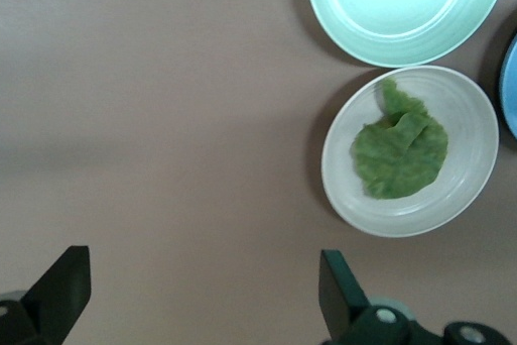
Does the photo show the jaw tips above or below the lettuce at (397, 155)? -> The jaw tips appear below the lettuce at (397, 155) in the photo.
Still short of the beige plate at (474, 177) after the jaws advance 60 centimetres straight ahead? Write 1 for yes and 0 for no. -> 0
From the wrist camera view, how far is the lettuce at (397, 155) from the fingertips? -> Distance is 0.334 metres.
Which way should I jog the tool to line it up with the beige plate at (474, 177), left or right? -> It's right for the beige plate at (474, 177).
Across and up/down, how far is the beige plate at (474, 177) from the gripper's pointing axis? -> The gripper should go 0.291 metres to the right and 0.028 metres down.
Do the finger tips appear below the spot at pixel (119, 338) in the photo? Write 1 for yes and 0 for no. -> 0.
